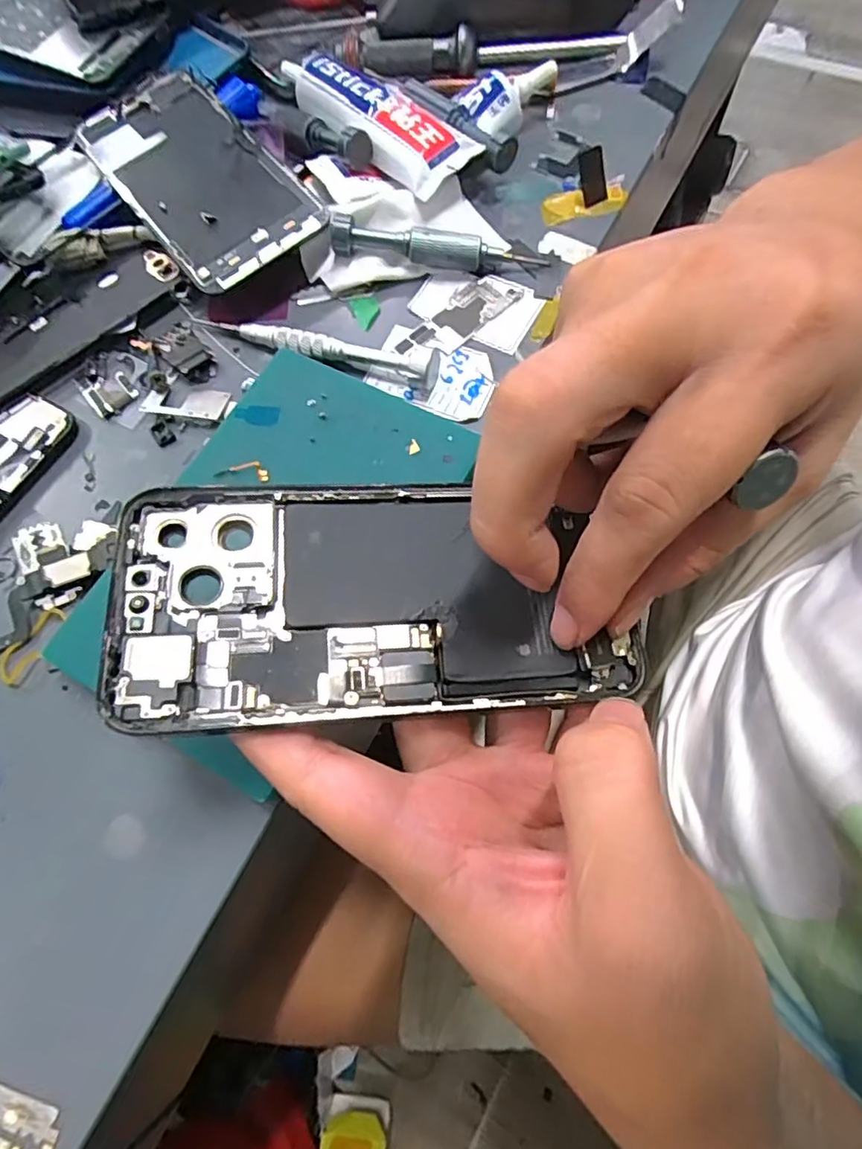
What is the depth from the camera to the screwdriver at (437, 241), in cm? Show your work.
Edge pixels: (329, 230), (551, 266)
Real span across the line of sight ≈ 11.2 cm
Span in pixels = sqrt((551 - 329)^2 + (266 - 230)^2) = 225 px
Focal length ≈ 590 px
Distance = focal length * real span / span in pixels = 590 * 11.2 / 225 = 29.4 cm
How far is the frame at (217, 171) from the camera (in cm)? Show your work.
Edge pixels: (131, 98), (271, 264)
Real span across the line of sight ≈ 11.3 cm
Span in pixels = sqrt((271 - 131)^2 + (264 - 98)^2) = 217 px
Distance = focal length * real span / span in pixels = 590 * 11.3 / 217 = 30.7 cm
